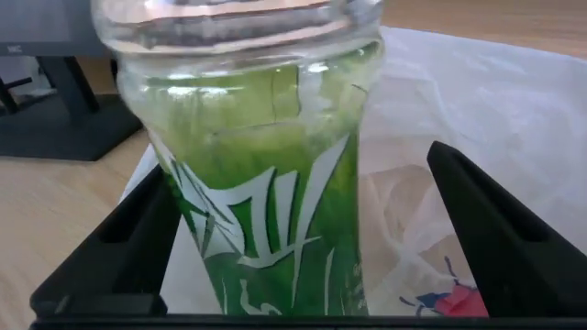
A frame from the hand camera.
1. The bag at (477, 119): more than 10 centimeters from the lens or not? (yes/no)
yes
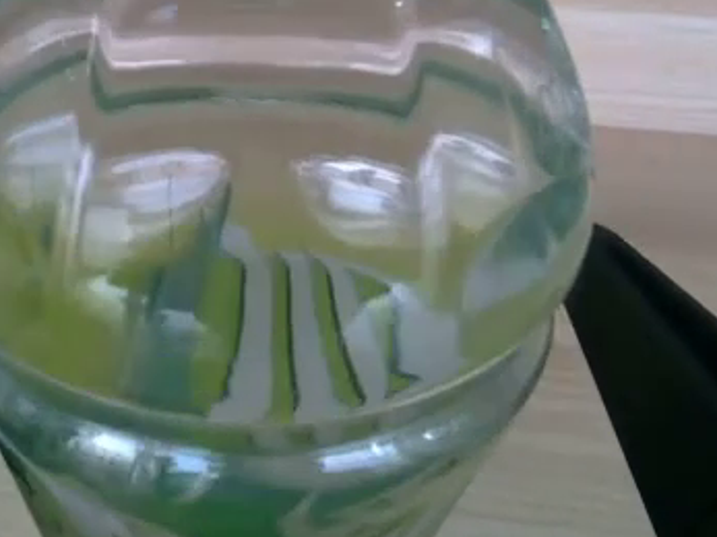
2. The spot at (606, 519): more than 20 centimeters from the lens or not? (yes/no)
yes
